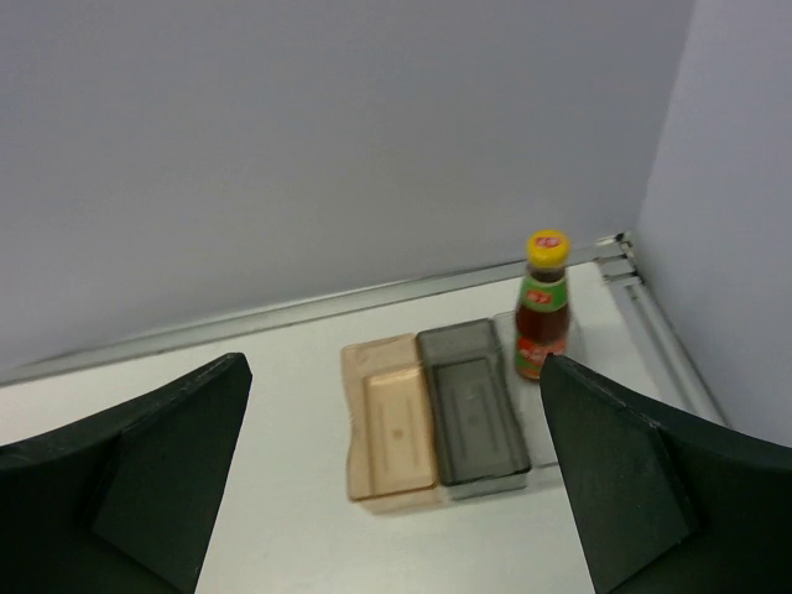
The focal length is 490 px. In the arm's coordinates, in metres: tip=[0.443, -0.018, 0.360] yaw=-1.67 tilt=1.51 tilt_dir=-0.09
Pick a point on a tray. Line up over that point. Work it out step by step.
Tray: pixel (359, 433)
Going straight down, the gripper lands at: (475, 563)
Offset right in the picture ≈ -0.106 m
Offset up in the picture ≈ 0.121 m
Picture right, in the arm's axes = (cos(yaw), sin(yaw)) = (cos(-1.67), sin(-1.67)) = (-0.099, -0.995)
Picture up, in the arm's axes = (-sin(yaw), cos(yaw)) = (0.995, -0.099)
Move = offset right * picture right + offset up * picture up = -0.106 * (-0.099, -0.995) + 0.121 * (0.995, -0.099) = (0.131, 0.093) m
Target = tip + move = (0.443, -0.018) + (0.131, 0.093) = (0.574, 0.075) m
Distance to move = sqrt(0.131^2 + 0.093^2) = 0.161 m
Lined up already (within 0.02 m)? 0.161 >= 0.02, so no
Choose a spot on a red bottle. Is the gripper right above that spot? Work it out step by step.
Red bottle: pixel (542, 316)
Going straight down, the gripper lands at: (475, 563)
Offset right in the picture ≈ 0.084 m
Offset up in the picture ≈ 0.169 m
Picture right, in the arm's axes = (cos(yaw), sin(yaw)) = (cos(-1.67), sin(-1.67)) = (-0.099, -0.995)
Picture up, in the arm's axes = (-sin(yaw), cos(yaw)) = (0.995, -0.099)
Move = offset right * picture right + offset up * picture up = 0.084 * (-0.099, -0.995) + 0.169 * (0.995, -0.099) = (0.160, -0.100) m
Target = tip + move = (0.443, -0.018) + (0.160, -0.100) = (0.603, -0.118) m
Distance to move = sqrt(0.160^2 + (-0.100)^2) = 0.189 m
Lined up (within 0.02 m)? 0.189 >= 0.02, so no
